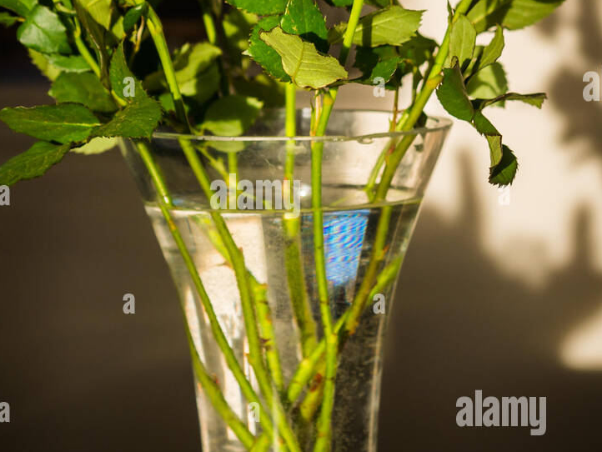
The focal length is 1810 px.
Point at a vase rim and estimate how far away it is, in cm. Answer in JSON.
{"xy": [306, 113], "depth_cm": 96.1}
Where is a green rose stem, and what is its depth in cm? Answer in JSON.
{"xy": [315, 191], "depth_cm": 85.3}
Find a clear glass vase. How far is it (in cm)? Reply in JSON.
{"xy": [288, 393], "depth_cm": 88.3}
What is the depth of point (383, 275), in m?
0.893
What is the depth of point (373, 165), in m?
0.864
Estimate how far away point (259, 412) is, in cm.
88.4
